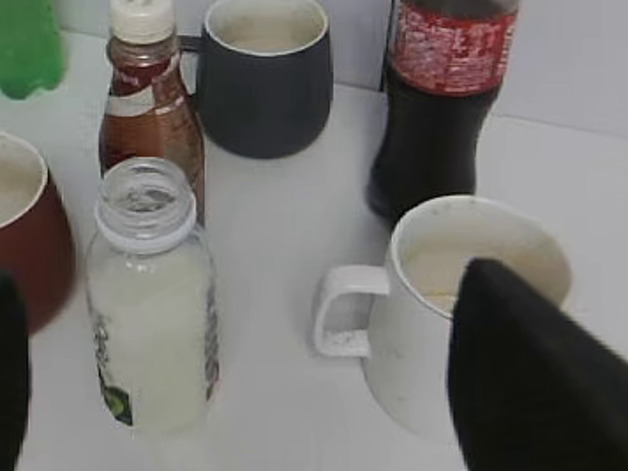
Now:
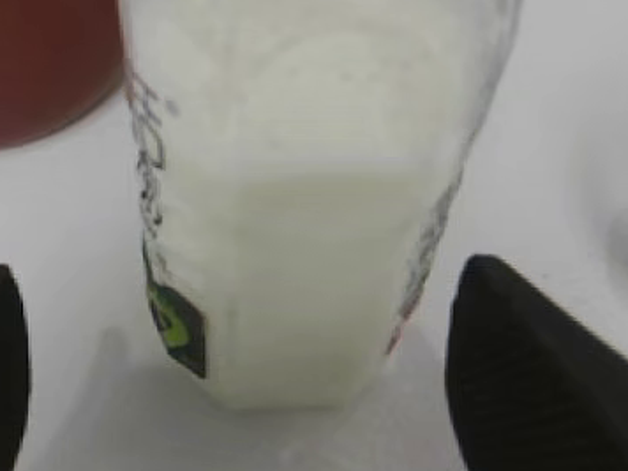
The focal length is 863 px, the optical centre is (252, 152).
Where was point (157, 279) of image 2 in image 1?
[107, 384]
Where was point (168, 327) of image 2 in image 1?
[114, 405]
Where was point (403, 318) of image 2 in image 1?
[212, 381]
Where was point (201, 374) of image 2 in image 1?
[131, 423]
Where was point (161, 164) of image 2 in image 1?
[106, 339]
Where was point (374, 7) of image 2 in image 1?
[166, 282]
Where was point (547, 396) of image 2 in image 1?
on the gripper
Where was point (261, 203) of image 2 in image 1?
[143, 345]
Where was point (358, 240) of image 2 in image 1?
[178, 352]
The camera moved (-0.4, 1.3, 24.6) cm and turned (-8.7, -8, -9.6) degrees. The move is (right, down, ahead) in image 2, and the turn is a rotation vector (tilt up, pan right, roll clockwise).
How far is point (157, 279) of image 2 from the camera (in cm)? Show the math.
Same point in image 1: (107, 384)
Lens distortion: small
Corrected for the turn = (107, 384) rotated by (8.7, 8, 9.6) degrees = (206, 230)
Disparity in x = 206 - 157 = 49 px
Pixels from centre = 206 - 252 = -46 px
Depth = (focal length * move right - pixels from centre * move ahead) / disparity = (863 * (-0.4) - (-46) * 24.6) / 49 = (-345.2 - (-1131.6)) / 49 = 786.4 / 49 = 16.0 cm
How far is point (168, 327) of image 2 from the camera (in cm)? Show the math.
Same point in image 1: (114, 405)
Lens distortion: small
Corrected for the turn = (114, 405) rotated by (8.7, 8, 9.6) degrees = (210, 250)
Disparity in y = 250 - 327 = -77 px
Pixels from centre = 250 - 152 = 98 px
Depth = (focal length * move down - pixels from centre * move ahead) / disparity = (863 * 1.3 - 98 * 24.6) / (-77) = (1121.9 - 2410.8) / (-77) = -1288.9 / (-77) = 16.7 cm
